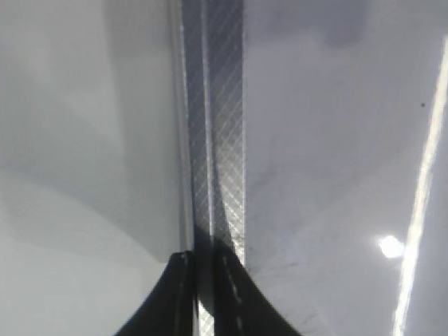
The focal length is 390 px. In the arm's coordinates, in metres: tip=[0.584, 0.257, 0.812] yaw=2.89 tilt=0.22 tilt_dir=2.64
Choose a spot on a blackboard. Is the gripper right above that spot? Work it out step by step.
Blackboard: pixel (332, 160)
Spot straight below the gripper: (198, 265)
Gap right in the picture ≈ 0.040 m
Gap up in the picture ≈ 0.036 m
Picture right, in the arm's axes = (cos(yaw), sin(yaw)) = (cos(2.89), sin(2.89)) = (-0.969, 0.249)
Picture up, in the arm's axes = (-sin(yaw), cos(yaw)) = (-0.249, -0.969)
Move = gap right × picture right + gap up × picture up = 0.040 × (-0.969, 0.249) + 0.036 × (-0.249, -0.969) = (-0.048, -0.025) m
New position = tip + move = (0.584, 0.257) + (-0.048, -0.025) = (0.536, 0.232) m
Length of the move = √((-0.048)² + (-0.025)²) = 0.054 m
Lined up (within 0.02 m)? 0.054 ≥ 0.02, so no
